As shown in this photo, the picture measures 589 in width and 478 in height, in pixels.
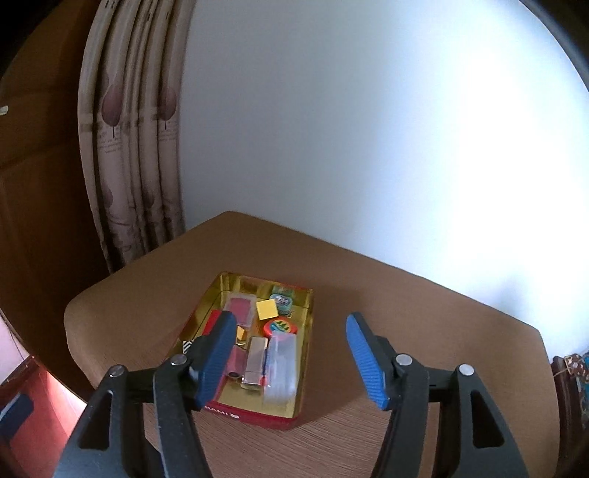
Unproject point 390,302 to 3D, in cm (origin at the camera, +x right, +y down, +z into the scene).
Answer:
(22.1, 11.7, 48.0)

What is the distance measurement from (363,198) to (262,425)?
1.756 feet

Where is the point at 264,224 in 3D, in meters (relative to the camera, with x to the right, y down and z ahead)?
(-0.093, -0.085, 0.710)

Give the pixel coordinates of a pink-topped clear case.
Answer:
(241, 307)

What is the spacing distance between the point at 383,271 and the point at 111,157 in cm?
92.0

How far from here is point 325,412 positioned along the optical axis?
0.868ft

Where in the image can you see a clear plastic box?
(282,362)

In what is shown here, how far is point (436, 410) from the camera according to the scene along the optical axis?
0.254 metres

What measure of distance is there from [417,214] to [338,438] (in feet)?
1.673

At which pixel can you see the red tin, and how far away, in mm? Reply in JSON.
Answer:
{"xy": [258, 417], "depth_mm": 206}

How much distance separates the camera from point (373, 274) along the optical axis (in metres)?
0.561

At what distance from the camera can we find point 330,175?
22.23 inches

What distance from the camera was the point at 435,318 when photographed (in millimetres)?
442

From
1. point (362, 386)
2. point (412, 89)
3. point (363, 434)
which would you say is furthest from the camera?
point (412, 89)

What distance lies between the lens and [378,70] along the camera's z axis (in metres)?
0.385

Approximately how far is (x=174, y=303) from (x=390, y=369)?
416 mm

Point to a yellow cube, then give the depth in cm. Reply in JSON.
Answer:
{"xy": [267, 308], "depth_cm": 37.4}

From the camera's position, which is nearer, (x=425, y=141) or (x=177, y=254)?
(x=425, y=141)

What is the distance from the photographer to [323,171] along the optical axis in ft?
1.868

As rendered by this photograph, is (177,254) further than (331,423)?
Yes

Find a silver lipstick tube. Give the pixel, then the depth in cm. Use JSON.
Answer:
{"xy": [255, 362], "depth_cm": 28.2}

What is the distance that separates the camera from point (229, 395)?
25.1cm
